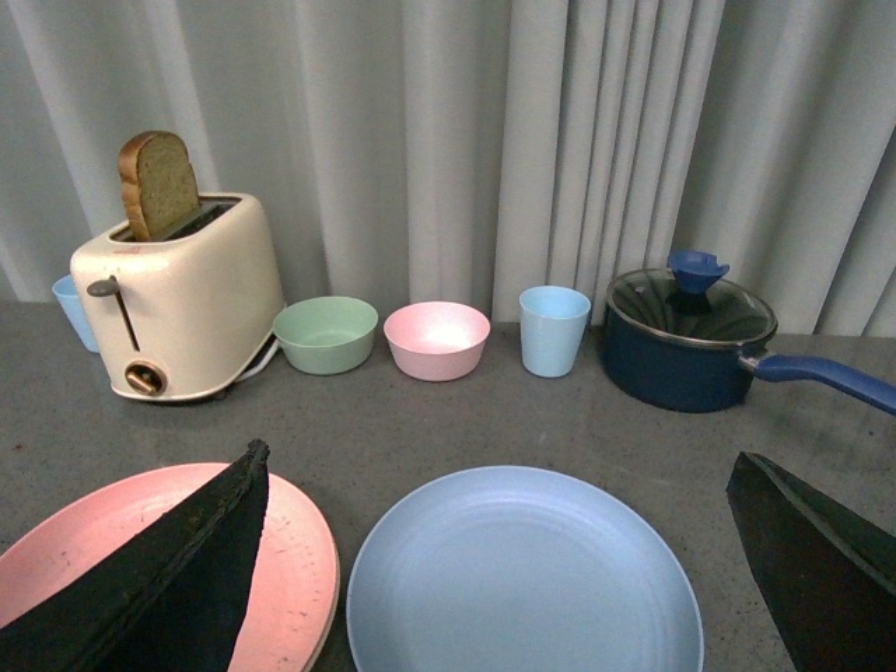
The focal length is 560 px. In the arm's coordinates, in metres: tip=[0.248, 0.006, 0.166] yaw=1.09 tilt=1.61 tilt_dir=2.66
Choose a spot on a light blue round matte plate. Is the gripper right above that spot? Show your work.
Light blue round matte plate: pixel (499, 567)
Spot straight below the gripper: below the picture
Offset right in the picture ≈ 0.021 m
Offset up in the picture ≈ 0.202 m
Picture right, in the arm's axes = (cos(yaw), sin(yaw)) = (cos(1.09), sin(1.09)) = (0.462, 0.887)
Picture up, in the arm's axes = (-sin(yaw), cos(yaw)) = (-0.887, 0.462)
Move = offset right · picture right + offset up · picture up = 0.021 · (0.462, 0.887) + 0.202 · (-0.887, 0.462) = (-0.169, 0.112) m
Goal = tip + move = (0.248, 0.006) + (-0.169, 0.112) = (0.079, 0.118) m
Length of the move = √((-0.169)² + 0.112²) = 0.203 m
Lined up (within 0.02 m)? 0.203 ≥ 0.02, so no
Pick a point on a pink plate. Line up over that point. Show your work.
Pink plate: pixel (294, 594)
Spot straight below the gripper: below the picture
Offset right in the picture ≈ -0.119 m
Offset up in the picture ≈ 0.172 m
Picture right, in the arm's axes = (cos(yaw), sin(yaw)) = (cos(1.09), sin(1.09)) = (0.462, 0.887)
Picture up, in the arm's axes = (-sin(yaw), cos(yaw)) = (-0.887, 0.462)
Move = offset right · picture right + offset up · picture up = -0.119 · (0.462, 0.887) + 0.172 · (-0.887, 0.462) = (-0.208, -0.026) m
Goal = tip + move = (0.248, 0.006) + (-0.208, -0.026) = (0.040, -0.020) m
Length of the move = √((-0.208)² + (-0.026)²) = 0.210 m
Lined up already (within 0.02 m)? 0.210 ≥ 0.02, so no
